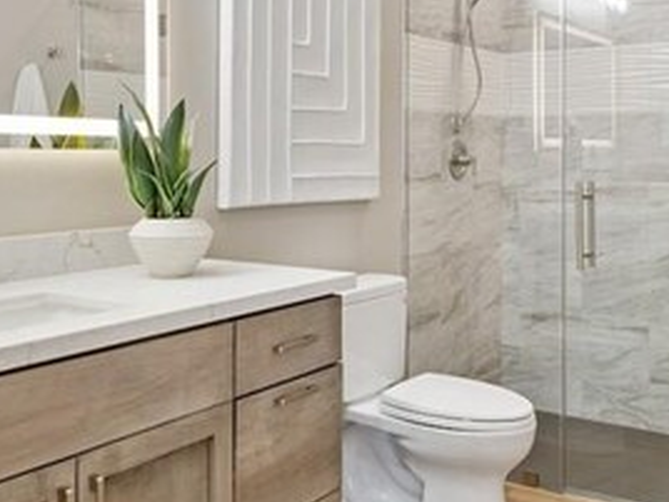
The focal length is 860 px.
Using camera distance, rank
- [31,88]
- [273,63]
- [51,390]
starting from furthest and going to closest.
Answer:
[273,63], [31,88], [51,390]

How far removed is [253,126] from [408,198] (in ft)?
3.01

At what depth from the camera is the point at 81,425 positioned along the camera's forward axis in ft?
4.66

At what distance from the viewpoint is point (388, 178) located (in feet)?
10.3

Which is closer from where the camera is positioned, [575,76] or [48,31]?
[48,31]

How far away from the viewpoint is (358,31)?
2.89m

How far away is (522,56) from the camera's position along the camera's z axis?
3306 mm

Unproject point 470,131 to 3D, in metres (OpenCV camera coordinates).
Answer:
(0.55, -0.49, 3.43)

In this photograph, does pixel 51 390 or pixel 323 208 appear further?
pixel 323 208

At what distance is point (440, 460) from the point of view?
8.15 ft

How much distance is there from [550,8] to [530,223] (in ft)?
2.76

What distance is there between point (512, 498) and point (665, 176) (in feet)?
4.28

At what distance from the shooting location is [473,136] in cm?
344

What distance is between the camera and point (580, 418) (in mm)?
3342

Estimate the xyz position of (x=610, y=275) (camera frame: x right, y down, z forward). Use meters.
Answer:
(1.05, 0.09, 3.25)

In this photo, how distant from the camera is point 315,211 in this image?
2844 mm

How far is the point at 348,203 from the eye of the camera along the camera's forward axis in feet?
9.74

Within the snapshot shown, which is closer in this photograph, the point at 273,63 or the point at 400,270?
the point at 273,63

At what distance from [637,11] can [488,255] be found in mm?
1124

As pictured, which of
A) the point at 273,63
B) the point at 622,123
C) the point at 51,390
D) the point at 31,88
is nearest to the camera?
the point at 51,390

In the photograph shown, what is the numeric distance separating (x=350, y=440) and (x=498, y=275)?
3.73ft

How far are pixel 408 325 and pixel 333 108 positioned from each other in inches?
34.6

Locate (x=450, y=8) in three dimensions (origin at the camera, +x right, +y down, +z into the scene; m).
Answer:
(0.46, -0.96, 3.35)
